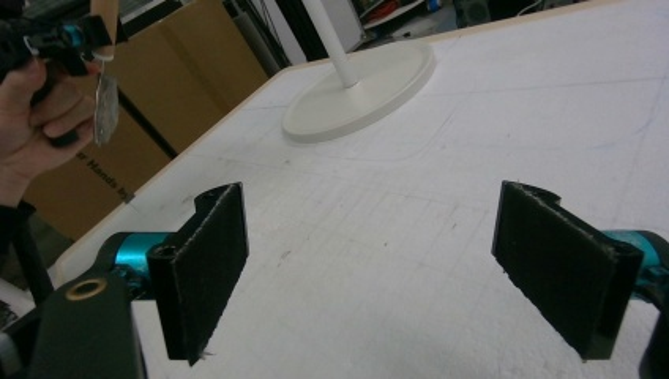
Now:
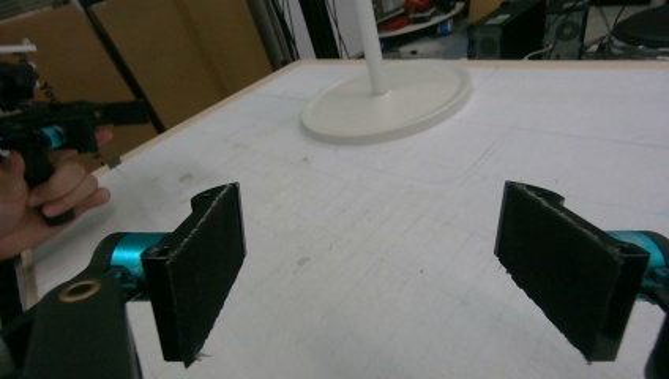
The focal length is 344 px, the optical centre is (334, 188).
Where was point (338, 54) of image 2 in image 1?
[328, 53]
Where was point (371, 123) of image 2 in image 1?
[342, 116]
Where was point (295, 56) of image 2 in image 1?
[286, 63]
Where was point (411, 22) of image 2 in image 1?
[399, 6]
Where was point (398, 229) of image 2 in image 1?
[366, 210]
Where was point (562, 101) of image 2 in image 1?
[517, 56]
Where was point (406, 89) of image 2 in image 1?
[374, 76]
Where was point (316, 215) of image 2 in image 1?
[296, 211]
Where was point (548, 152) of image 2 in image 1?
[502, 109]
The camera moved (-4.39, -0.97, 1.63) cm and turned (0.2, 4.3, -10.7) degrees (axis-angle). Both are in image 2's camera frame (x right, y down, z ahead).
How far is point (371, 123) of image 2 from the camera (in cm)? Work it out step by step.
Same point in image 1: (342, 116)
Lens distortion: small
Corrected for the turn = (342, 116) rotated by (-0.2, -4.3, 10.7) degrees = (329, 118)
Shift in x = 329 - 371 = -42 px
Pixels from centre = 329 - 334 = -5 px
Depth = (focal length * move right - pixels from centre * move ahead) / shift = (344 * (-4.39) - (-5) * 1.63) / (-42) = (-1510.16 - (-8.15)) / (-42) = -1502.01 / (-42) = 35.8 cm
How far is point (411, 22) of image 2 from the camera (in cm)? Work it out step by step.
Same point in image 1: (399, 6)
Lens distortion: small
Corrected for the turn = (399, 6) rotated by (-0.2, -4.3, 10.7) degrees = (404, 23)
Shift in x = 404 - 411 = -7 px, too small to triangulate
Estimated depth ~ 268.8 cm
